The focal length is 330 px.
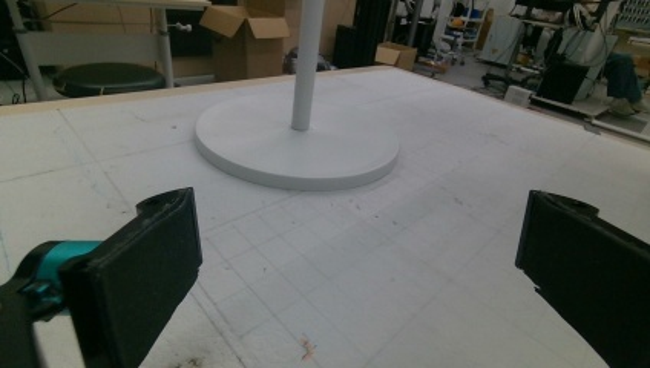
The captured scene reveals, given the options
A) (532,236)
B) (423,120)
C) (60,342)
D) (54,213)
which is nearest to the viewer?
(532,236)

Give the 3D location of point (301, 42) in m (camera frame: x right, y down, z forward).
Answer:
(-0.022, -0.131, 0.307)

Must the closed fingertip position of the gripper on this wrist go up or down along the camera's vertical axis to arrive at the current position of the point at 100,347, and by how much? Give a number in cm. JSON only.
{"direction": "down", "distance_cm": 2.1}

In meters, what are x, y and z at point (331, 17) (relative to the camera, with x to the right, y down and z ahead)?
(0.057, -1.430, 2.847)

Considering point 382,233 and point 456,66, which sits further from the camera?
point 456,66

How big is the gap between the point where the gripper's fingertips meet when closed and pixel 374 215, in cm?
14.4

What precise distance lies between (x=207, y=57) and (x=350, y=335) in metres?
2.690

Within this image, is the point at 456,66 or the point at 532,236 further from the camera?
the point at 456,66

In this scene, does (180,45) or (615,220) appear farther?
(180,45)

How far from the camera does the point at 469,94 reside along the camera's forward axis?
2.040 feet

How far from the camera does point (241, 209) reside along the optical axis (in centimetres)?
24.0

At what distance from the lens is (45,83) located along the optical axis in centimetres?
171.7

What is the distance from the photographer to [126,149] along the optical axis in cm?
29.0

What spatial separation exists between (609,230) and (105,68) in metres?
1.408

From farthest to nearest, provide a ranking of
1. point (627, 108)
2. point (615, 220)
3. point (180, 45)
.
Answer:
point (627, 108) > point (180, 45) > point (615, 220)

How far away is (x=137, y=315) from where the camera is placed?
0.215 ft

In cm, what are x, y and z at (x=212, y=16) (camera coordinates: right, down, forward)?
(-72.3, -107.6, 211.9)

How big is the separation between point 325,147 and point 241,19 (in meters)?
2.005

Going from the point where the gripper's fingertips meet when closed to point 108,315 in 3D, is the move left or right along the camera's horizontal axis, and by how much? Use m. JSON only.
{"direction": "left", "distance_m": 0.047}

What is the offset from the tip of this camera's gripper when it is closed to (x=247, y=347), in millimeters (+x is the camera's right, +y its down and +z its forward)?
(-45, 68, 39)

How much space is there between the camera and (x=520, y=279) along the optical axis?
213 millimetres

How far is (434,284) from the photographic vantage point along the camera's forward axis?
0.201 m

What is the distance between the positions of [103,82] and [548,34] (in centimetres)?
362.5

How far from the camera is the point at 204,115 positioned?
34.7 cm

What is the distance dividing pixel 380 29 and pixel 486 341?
267.6 cm

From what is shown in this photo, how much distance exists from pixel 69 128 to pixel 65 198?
0.124 metres

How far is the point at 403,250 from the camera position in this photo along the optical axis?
0.223 meters
